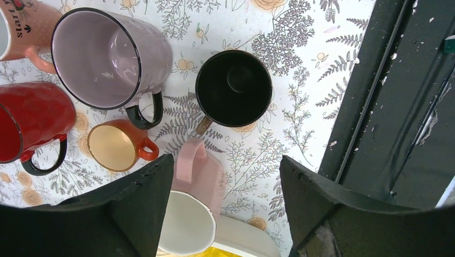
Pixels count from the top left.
If you push the black handle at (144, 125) sideways from its left side, as seen from the camera, does it move toward the gripper or away from the gripper? Format: JSON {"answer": "toward the gripper"}
After turning the image a quarter turn counterclockwise, would the dark red glossy mug at (37, 108) sit below or above the black handle? Format: JSON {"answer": "below"}
If the dark red glossy mug at (37, 108) and the mauve mug at (111, 51) swapped places, on which side of the mauve mug at (111, 51) would the dark red glossy mug at (37, 108) then be in the image, right or left? Format: JSON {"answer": "right"}
Suppose the image is mirrored top-to-bottom; is the black handle then positioned higher in it than the mauve mug at (111, 51)? Format: JSON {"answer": "yes"}
